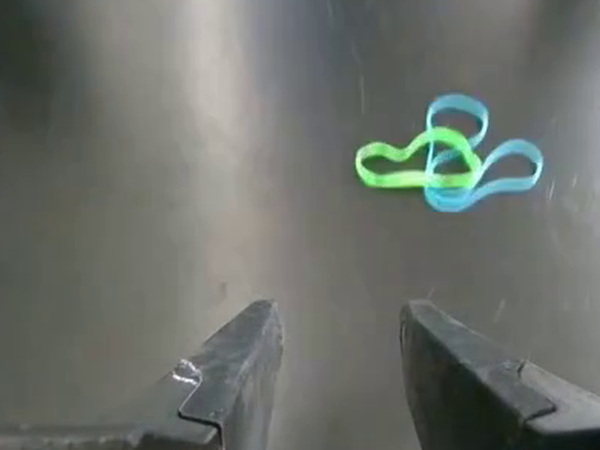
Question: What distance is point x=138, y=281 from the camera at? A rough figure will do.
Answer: 0.28 meters

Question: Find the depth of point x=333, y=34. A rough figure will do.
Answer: 0.35 meters

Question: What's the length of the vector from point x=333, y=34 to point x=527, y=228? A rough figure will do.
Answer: 0.18 meters

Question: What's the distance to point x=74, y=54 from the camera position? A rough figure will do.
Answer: 0.35 meters

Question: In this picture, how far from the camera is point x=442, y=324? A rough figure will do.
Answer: 0.09 meters

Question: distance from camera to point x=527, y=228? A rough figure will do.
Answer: 0.29 meters

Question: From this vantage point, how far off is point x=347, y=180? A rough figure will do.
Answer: 0.31 meters

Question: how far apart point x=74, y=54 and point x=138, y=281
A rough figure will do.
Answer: 0.17 meters

